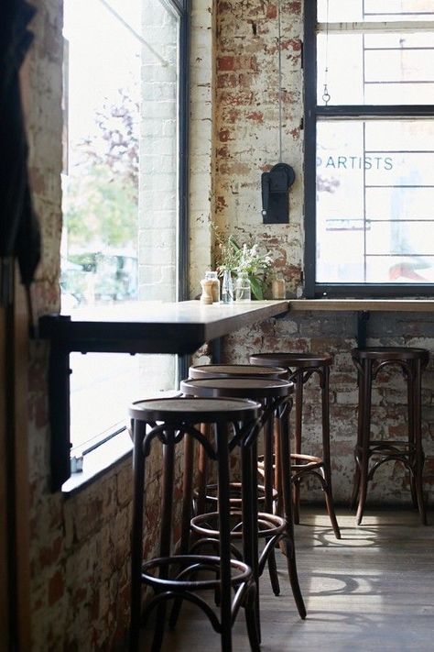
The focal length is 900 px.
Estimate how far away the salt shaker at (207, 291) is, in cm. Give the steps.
Endpoints: (206, 278), (206, 304)
Actual size ≈ 12.9 cm
Size in pixels = 304 - 278 = 26 px
Distance from the camera = focal length · actual size / size in pixels = 900 · 12.9 / 26 = 446.5 cm
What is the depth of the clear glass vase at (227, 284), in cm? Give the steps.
Endpoints: (227, 269), (227, 303)
Actual size ≈ 18.0 cm
Size in pixels = 303 - 269 = 34 px
Distance from the camera = focal length · actual size / size in pixels = 900 · 18.0 / 34 = 476.5 cm
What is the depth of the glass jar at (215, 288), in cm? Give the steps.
Endpoints: (210, 270), (218, 302)
Actual size ≈ 16.4 cm
Size in pixels = √((218 - 210)² + (302 - 270)²) = 33 px
Distance from the camera = focal length · actual size / size in pixels = 900 · 16.4 / 33 = 447.3 cm
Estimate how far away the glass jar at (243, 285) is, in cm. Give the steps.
Endpoints: (243, 272), (243, 301)
Actual size ≈ 16.1 cm
Size in pixels = 301 - 272 = 29 px
Distance from the camera = focal length · actual size / size in pixels = 900 · 16.1 / 29 = 499.7 cm
